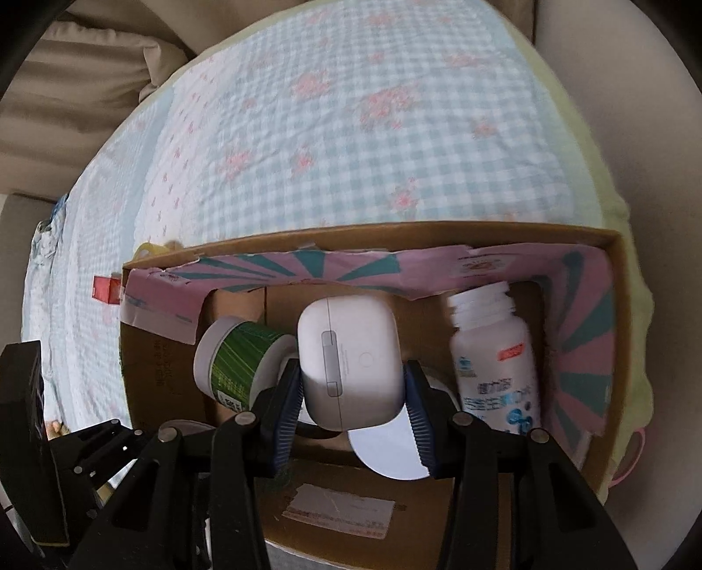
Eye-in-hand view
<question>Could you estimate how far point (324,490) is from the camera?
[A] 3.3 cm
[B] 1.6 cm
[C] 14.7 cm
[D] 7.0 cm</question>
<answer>C</answer>
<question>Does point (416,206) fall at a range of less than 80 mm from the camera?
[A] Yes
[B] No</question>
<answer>B</answer>
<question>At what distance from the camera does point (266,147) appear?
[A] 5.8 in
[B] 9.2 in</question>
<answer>B</answer>
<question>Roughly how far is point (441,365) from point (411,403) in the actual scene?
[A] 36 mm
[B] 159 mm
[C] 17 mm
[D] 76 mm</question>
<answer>D</answer>
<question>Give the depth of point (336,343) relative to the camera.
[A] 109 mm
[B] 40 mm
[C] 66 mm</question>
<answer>A</answer>
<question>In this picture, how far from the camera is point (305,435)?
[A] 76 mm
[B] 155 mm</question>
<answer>B</answer>
